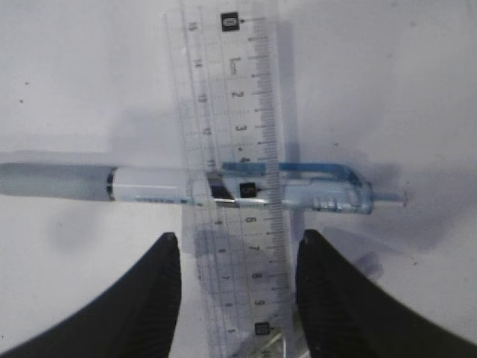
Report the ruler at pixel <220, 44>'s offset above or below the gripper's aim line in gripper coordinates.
Shift 2.4 in up.
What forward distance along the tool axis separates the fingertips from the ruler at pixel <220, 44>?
0.9 in more.
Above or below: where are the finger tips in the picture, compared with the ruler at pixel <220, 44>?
In the picture, the finger tips are below the ruler at pixel <220, 44>.
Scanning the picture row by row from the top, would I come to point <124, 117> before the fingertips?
Yes.
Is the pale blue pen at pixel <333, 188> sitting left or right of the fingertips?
The pale blue pen at pixel <333, 188>? right.
